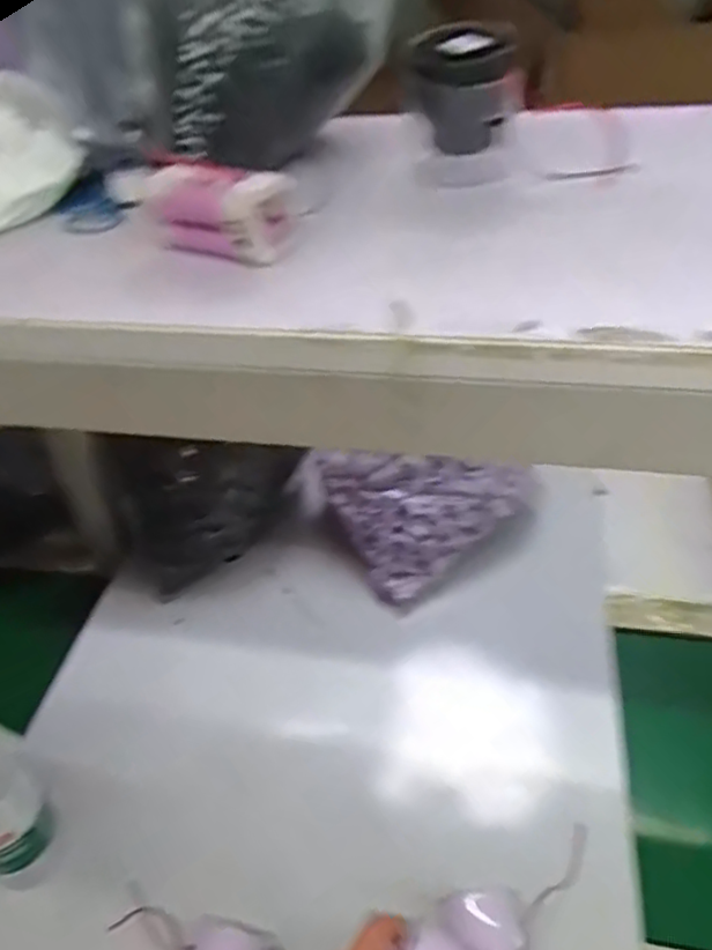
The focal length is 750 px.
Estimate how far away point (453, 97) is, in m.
0.383
